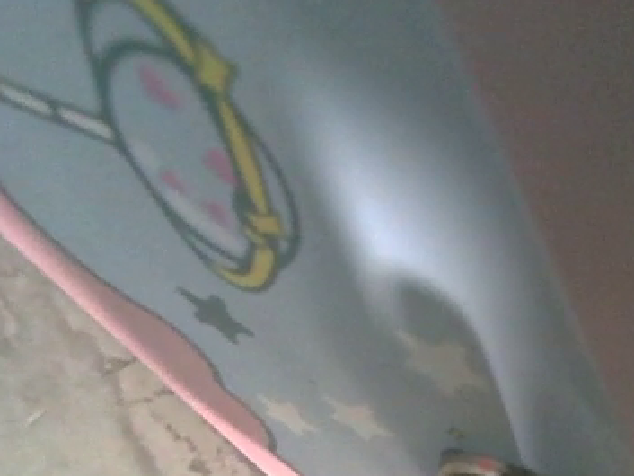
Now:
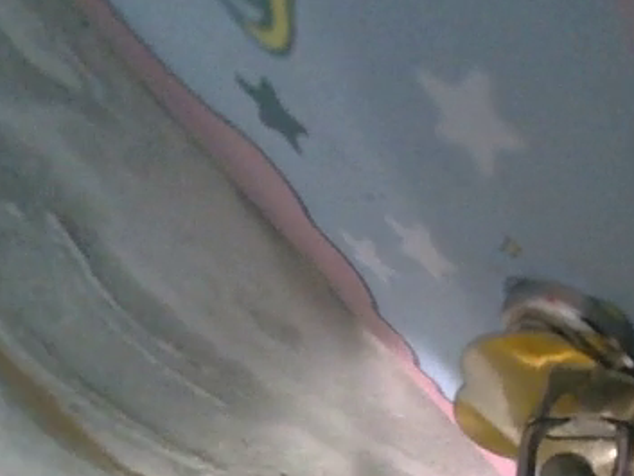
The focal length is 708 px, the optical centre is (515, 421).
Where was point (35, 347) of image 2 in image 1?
out of view
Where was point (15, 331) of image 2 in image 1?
out of view
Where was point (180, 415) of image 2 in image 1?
out of view
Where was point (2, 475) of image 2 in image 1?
out of view
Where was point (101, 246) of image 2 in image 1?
out of view
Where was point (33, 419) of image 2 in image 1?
out of view
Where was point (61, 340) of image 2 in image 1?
out of view
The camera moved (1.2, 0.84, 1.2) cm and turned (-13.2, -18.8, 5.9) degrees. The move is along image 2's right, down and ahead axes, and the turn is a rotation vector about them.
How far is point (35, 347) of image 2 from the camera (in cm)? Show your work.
In image 1: out of view, so can't triangulate
Depth by eye ≈ 6.5 cm
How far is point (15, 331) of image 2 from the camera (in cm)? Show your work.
In image 1: out of view, so can't triangulate
Depth by eye ≈ 6.4 cm
